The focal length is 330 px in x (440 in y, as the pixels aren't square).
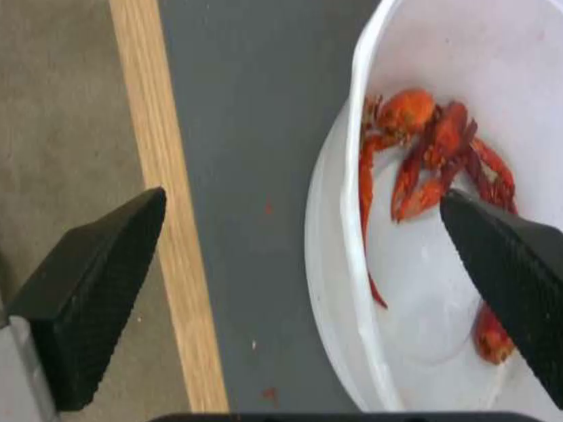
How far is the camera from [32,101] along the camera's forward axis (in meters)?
0.879

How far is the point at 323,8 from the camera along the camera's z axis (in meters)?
0.252

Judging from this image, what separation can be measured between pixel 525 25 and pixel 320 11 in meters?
0.135

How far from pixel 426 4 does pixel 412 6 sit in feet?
0.052

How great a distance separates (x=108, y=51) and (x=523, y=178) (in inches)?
41.51

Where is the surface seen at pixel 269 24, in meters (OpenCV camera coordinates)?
(-0.009, -0.101, 0.234)

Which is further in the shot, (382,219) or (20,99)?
(20,99)

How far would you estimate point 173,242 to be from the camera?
0.192m

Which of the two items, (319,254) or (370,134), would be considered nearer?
(319,254)

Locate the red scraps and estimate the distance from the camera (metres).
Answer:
(437, 150), 0.234 metres

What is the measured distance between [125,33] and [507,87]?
0.864 ft

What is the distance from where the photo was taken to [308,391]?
0.666 feet

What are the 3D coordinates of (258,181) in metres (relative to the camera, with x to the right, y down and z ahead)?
(-0.015, -0.015, 0.213)

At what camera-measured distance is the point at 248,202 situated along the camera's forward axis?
0.686 ft

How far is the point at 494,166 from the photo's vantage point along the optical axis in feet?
0.832

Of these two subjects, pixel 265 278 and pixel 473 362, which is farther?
pixel 473 362

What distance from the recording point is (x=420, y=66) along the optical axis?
0.230 m

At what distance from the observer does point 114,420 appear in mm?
847
